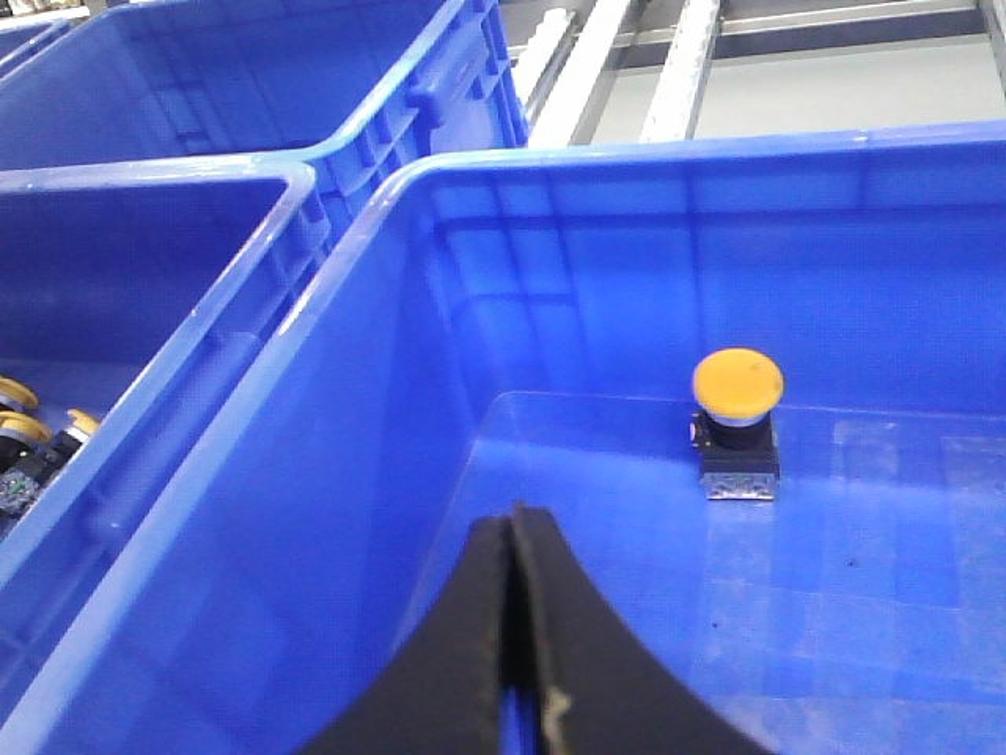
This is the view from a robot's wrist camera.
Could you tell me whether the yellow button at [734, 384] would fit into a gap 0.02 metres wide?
No

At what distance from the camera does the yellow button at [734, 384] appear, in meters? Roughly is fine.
0.33 metres

